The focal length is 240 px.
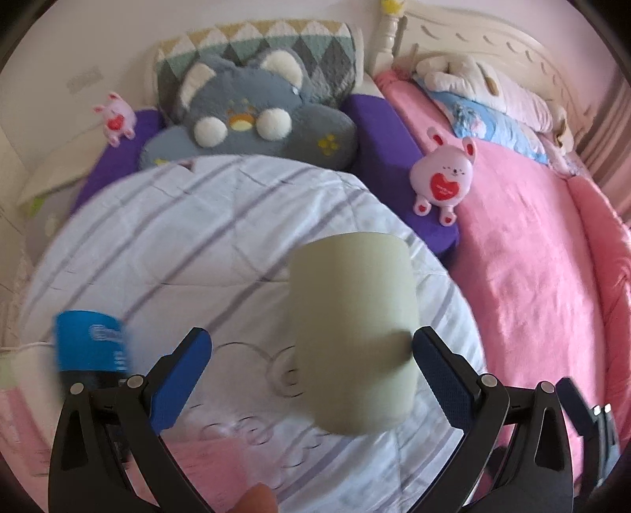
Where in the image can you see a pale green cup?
(355, 336)

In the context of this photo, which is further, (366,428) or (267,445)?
(267,445)

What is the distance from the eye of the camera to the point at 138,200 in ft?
0.695

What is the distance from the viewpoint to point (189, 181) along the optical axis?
0.225 meters

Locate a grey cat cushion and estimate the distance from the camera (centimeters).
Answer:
(252,111), 54.7 centimeters

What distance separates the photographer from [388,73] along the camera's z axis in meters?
0.691

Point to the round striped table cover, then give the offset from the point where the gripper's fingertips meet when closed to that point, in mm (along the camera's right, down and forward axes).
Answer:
(197, 221), offset (-102, -70, 73)

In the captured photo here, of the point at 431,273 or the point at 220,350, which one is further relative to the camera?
the point at 431,273

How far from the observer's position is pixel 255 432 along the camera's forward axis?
13.1 centimetres

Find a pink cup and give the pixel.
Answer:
(209, 466)

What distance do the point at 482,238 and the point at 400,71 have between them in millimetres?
752

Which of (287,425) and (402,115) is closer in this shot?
(287,425)

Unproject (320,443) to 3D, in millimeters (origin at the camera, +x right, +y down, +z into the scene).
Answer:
(7, 124, 130)

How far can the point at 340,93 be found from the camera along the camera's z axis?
2.077 feet

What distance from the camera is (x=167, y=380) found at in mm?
66

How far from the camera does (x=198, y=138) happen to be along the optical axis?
0.553 m

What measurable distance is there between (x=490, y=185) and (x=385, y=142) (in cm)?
29.7

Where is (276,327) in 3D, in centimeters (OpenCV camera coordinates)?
(-2.4, 4.8, 16.7)

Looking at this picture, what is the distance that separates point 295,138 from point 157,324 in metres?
0.574

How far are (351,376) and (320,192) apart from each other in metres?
0.168

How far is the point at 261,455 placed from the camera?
0.123m

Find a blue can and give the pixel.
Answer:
(91, 343)
